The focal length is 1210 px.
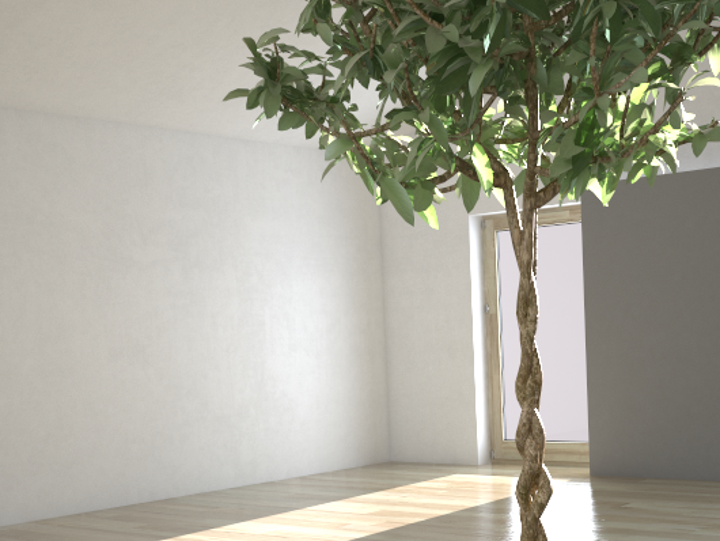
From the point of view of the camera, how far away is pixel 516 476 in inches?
369

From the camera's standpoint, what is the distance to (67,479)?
8.31 m

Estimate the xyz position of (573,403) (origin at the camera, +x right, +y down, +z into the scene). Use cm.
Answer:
(178, 110, 995)

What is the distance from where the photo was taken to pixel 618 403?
9087 mm

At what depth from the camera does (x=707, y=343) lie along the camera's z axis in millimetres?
8638

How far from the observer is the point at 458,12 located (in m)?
1.57

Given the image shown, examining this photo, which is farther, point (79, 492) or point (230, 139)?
point (230, 139)

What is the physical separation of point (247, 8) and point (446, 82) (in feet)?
21.9

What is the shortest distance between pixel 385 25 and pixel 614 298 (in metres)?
7.60

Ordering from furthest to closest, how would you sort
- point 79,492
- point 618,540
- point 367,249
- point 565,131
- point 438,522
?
point 367,249 > point 79,492 > point 438,522 > point 618,540 > point 565,131

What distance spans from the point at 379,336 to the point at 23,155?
3.86 metres

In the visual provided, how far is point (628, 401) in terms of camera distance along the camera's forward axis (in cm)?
903

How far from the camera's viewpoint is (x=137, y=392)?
8.83 metres

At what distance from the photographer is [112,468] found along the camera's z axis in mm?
8594

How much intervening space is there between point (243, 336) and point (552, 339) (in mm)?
2580

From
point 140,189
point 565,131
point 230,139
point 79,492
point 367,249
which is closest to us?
point 565,131

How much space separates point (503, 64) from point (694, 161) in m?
7.85

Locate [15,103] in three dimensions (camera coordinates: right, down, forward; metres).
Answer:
(-2.28, -1.09, 8.21)

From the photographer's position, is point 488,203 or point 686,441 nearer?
point 686,441

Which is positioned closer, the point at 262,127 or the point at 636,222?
the point at 636,222

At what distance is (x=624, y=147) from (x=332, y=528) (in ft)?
18.8

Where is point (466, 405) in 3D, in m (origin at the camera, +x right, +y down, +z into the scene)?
(0.93, 1.17, 10.40)

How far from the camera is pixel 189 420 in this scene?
918cm
